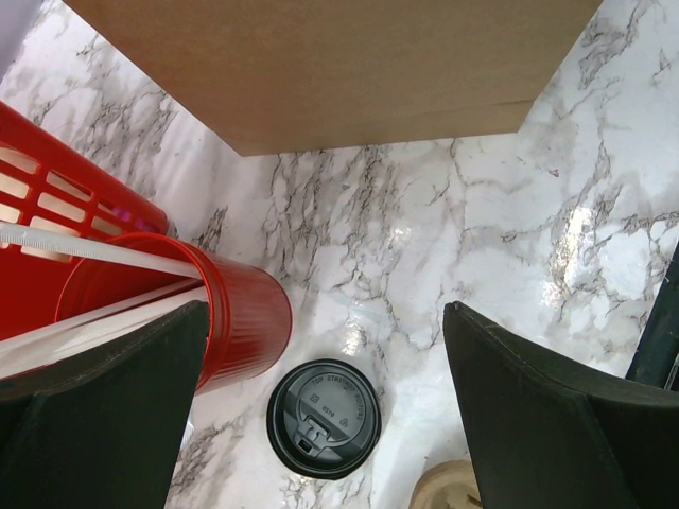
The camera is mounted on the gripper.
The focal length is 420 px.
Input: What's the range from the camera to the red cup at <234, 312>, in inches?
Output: That's 10.4 in.
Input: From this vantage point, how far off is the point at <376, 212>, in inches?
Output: It's about 15.0 in away.
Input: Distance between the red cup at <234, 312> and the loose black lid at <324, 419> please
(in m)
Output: 0.139 m or so.
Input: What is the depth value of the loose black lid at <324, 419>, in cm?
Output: 34.5 cm.
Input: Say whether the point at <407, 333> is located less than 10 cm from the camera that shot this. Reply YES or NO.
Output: NO.
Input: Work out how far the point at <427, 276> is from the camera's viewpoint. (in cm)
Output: About 36.6 cm.
